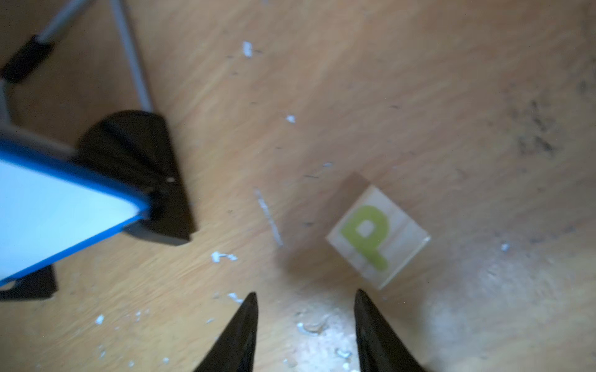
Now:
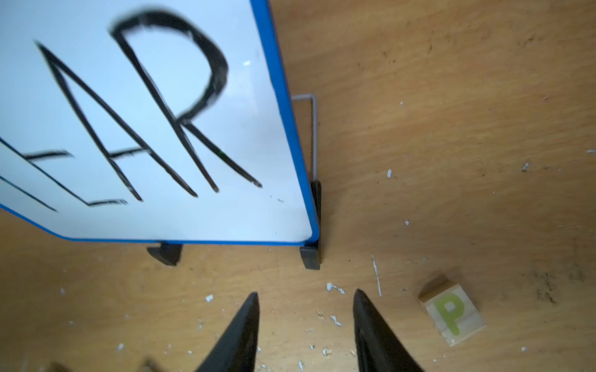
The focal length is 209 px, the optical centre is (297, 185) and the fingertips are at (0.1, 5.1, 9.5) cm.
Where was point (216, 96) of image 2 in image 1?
out of view
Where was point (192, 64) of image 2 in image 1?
out of view
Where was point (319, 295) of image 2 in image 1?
[208, 273]
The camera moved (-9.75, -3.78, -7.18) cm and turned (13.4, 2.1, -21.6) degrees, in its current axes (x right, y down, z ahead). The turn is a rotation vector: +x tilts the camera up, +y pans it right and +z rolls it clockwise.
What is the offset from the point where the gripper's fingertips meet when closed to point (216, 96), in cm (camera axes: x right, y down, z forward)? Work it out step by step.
In image 1: out of view, so can't triangulate
Depth ≈ 10.0 cm
Right of the camera ≈ -3.9 cm
Down from the camera ≈ -4.0 cm
Offset = (right, down, depth) − fingertips = (-3.9, -4.0, 10.0) − (0.1, 5.1, 9.5) = (-4.0, -9.1, 0.5) cm
Would the fingertips close on that exact spot? no
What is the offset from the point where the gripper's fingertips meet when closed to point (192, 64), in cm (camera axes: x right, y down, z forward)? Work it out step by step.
In image 1: out of view, so can't triangulate
Depth ≈ 9.2 cm
Right of the camera ≈ -4.6 cm
Down from the camera ≈ -5.0 cm
Offset = (right, down, depth) − fingertips = (-4.6, -5.0, 9.2) − (0.1, 5.1, 9.5) = (-4.7, -10.1, -0.3) cm
Would the fingertips close on that exact spot? no
